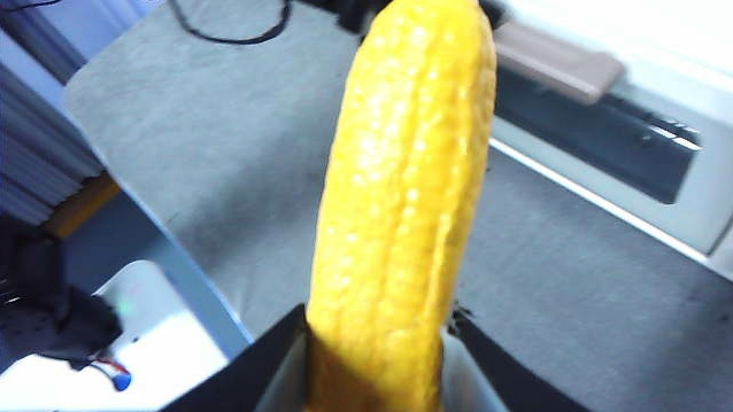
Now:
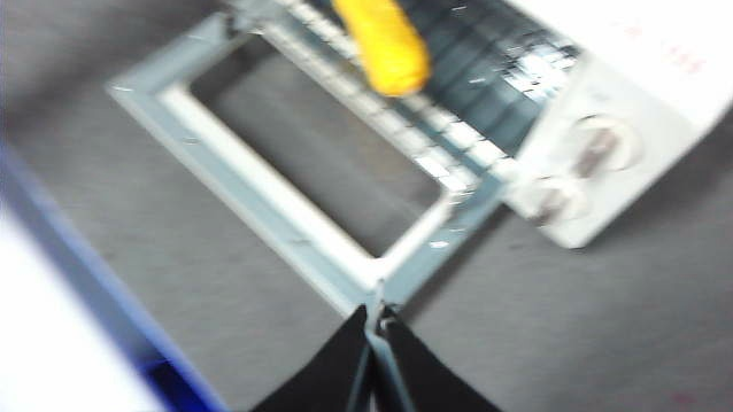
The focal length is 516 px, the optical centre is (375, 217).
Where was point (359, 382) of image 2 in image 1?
on the gripper
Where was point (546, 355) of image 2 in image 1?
out of view
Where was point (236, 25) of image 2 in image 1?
hidden
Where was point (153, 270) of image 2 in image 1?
hidden
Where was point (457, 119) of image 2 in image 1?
[624, 185]
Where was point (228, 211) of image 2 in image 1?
hidden
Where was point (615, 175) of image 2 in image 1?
out of view
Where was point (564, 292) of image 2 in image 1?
out of view
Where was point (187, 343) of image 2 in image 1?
out of view
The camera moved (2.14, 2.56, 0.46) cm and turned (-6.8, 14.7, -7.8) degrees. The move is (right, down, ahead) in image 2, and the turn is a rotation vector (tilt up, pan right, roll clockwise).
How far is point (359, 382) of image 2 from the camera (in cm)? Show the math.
In image 1: it moves with the camera, so can't triangulate
Depth by eye ≈ 9.4 cm
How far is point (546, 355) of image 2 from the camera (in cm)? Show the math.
In image 1: out of view, so can't triangulate
Depth by eye ≈ 39.3 cm
